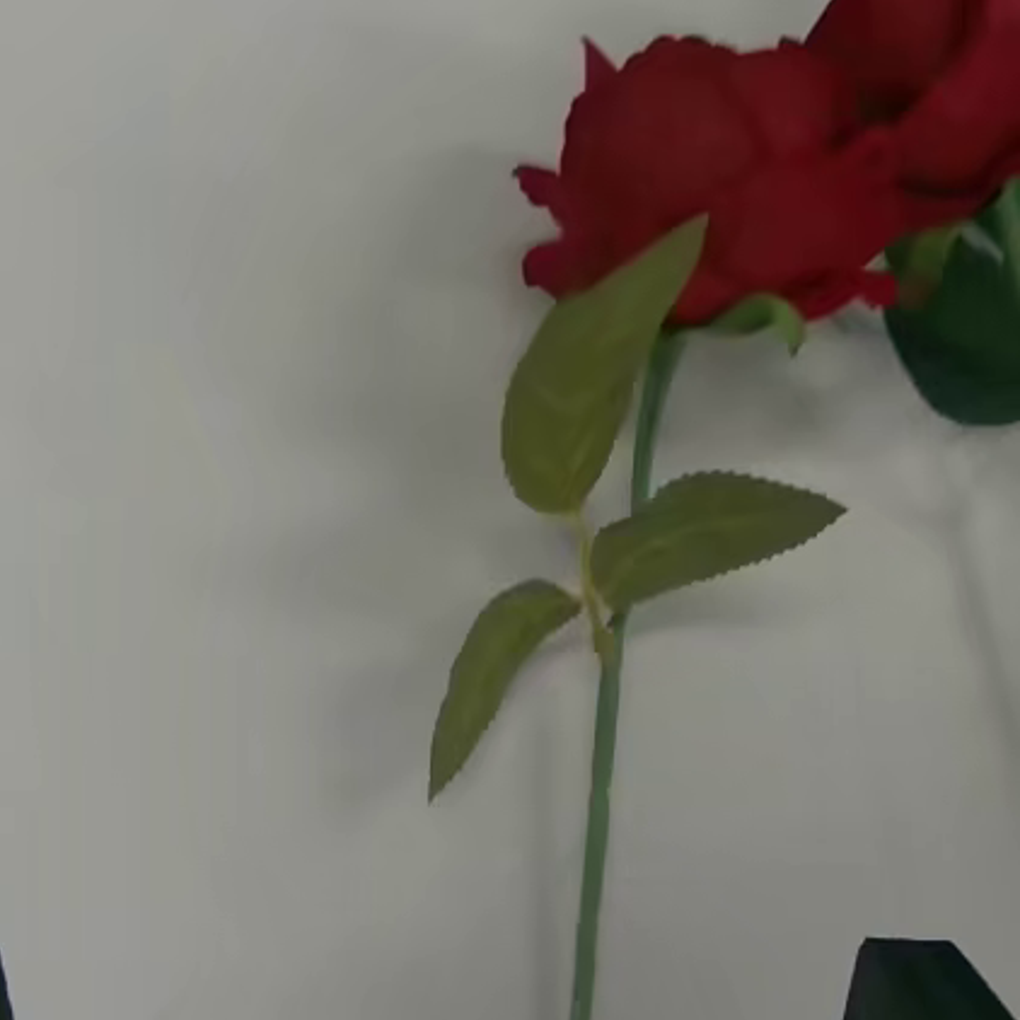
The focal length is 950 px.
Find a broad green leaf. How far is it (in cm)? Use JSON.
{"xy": [513, 624], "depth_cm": 24.5}
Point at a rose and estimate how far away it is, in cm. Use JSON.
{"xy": [777, 163], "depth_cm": 20.0}
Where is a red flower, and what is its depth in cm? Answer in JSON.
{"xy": [934, 39], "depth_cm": 23.2}
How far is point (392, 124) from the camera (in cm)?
25.4
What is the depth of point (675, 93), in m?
0.199
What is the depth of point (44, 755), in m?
0.224
